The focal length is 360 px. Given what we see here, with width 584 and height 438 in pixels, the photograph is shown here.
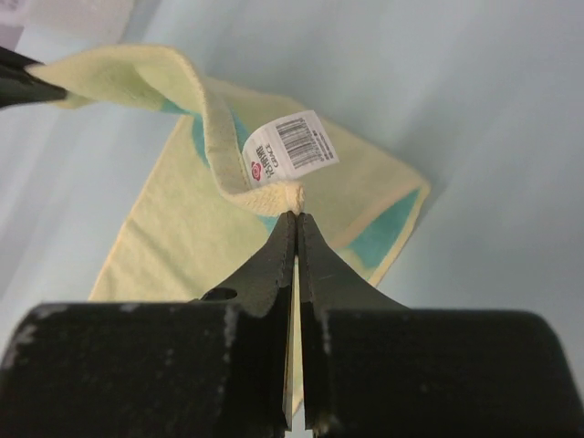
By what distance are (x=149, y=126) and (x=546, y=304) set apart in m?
0.409

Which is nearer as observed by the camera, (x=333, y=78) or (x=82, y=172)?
(x=333, y=78)

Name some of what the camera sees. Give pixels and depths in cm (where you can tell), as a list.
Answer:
- white barcode tag (292, 146)
- towel (182, 228): 33.0 cm

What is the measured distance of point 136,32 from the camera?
1.365 ft

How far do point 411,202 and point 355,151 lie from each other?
0.057 metres

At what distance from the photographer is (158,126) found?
0.401 meters

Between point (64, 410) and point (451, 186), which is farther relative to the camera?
point (451, 186)

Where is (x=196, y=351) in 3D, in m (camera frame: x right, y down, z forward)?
(-0.011, 0.014, 0.038)

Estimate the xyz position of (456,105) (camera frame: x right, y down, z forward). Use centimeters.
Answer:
(11.4, -8.3, 25.1)

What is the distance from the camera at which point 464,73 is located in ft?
0.840

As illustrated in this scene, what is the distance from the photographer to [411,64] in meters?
0.279

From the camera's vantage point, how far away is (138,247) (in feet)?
1.159

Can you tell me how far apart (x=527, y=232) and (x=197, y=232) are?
0.824ft

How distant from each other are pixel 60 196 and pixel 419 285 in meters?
0.469

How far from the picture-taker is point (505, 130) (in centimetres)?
23.1

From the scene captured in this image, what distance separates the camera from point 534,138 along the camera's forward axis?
0.221 m

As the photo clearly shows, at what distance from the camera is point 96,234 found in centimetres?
40.8

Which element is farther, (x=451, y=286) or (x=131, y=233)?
(x=131, y=233)
